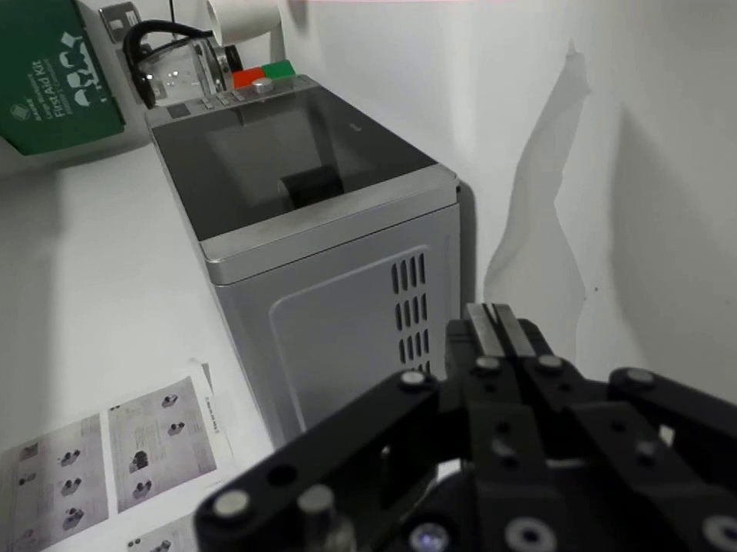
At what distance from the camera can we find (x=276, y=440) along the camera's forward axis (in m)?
0.57

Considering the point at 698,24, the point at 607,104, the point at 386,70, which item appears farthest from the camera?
the point at 386,70

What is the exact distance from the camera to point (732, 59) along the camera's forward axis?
250mm

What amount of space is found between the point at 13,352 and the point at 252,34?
0.64 meters

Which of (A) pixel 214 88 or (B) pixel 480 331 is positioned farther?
(A) pixel 214 88

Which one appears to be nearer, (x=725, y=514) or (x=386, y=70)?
(x=725, y=514)

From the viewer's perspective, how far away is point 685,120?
0.28 m

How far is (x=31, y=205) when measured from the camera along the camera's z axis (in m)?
1.28

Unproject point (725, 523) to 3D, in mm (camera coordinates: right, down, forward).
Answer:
(48, 34, 70)

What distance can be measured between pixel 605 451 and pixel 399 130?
0.55 m

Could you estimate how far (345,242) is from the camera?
469 mm

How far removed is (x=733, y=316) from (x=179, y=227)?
1029 mm

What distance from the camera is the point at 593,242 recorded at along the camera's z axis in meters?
0.38

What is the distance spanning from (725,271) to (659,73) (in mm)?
118

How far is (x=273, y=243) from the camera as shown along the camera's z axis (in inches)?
17.24

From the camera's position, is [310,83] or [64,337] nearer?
[310,83]

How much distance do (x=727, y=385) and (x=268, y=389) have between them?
378mm

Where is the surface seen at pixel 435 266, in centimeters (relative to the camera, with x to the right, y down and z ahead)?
(6.8, -1.0, 52.7)

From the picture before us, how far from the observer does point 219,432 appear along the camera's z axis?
0.68 metres

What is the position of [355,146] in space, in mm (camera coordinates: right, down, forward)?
(-13, -143, 578)

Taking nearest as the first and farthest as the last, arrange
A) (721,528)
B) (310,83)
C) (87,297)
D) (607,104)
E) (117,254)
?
(721,528)
(607,104)
(310,83)
(87,297)
(117,254)

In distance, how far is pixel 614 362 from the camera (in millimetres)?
406

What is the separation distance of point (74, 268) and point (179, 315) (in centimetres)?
30.6
